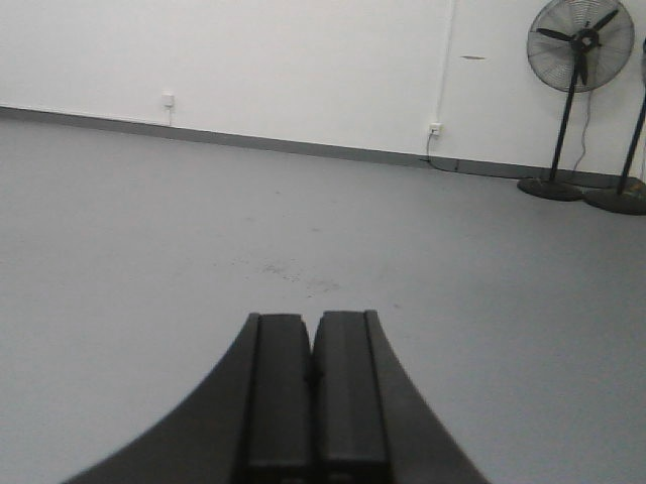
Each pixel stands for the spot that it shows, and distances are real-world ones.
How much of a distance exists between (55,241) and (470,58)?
2.783 metres

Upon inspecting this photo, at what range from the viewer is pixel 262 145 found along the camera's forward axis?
3.891 metres

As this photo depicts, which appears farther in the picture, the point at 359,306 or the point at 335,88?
the point at 335,88

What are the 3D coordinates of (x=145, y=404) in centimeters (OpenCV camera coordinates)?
(-44.0, 49.0, 134.2)

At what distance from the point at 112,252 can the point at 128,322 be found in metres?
0.549

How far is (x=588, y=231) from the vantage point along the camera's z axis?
273.1 cm

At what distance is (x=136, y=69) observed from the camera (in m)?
3.869

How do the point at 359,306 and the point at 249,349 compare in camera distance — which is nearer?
the point at 249,349

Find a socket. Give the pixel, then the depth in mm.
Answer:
(169, 99), 3901 mm

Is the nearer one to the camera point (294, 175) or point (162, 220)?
point (162, 220)

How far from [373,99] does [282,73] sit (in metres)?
0.703

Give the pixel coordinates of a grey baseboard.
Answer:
(304,146)

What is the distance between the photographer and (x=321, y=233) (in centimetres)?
246.2

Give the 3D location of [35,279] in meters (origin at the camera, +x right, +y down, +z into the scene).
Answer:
(-1.036, 0.220, 1.896)

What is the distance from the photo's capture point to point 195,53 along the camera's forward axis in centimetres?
374.0

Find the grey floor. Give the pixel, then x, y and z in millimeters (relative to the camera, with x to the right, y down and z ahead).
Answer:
(152, 253), at (-681, 138, 2158)

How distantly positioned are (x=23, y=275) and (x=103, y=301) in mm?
386

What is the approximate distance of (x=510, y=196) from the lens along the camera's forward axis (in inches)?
126.51

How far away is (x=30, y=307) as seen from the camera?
5.664 ft

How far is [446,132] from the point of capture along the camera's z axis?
359.8 cm
